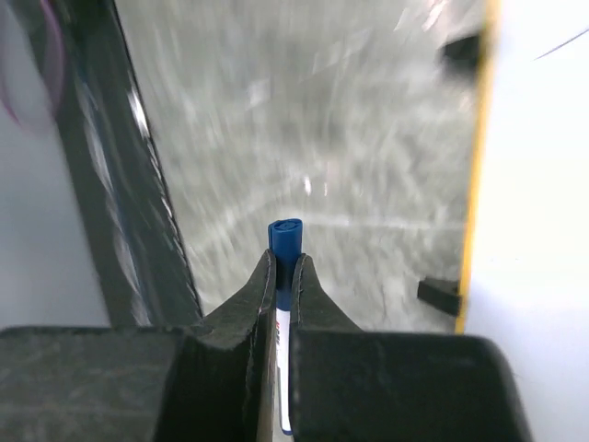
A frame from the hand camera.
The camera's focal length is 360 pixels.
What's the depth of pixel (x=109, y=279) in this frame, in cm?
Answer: Maybe 37.1 cm.
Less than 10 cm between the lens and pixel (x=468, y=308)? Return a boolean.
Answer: False
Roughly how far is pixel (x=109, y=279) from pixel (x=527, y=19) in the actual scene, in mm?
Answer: That's roughly 403 mm.
